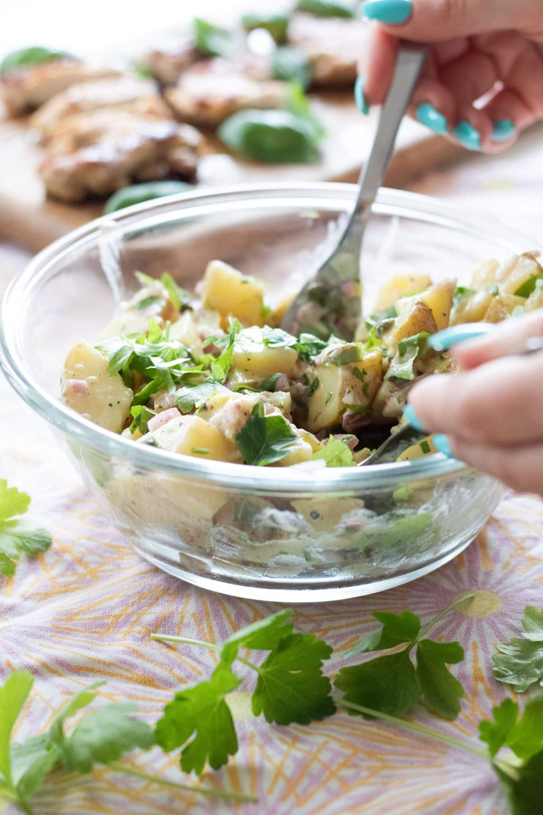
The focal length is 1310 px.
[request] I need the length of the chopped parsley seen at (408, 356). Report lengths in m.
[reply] 0.024 m
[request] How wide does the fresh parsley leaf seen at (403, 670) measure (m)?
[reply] 0.042 m
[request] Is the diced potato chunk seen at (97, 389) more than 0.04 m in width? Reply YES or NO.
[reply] NO
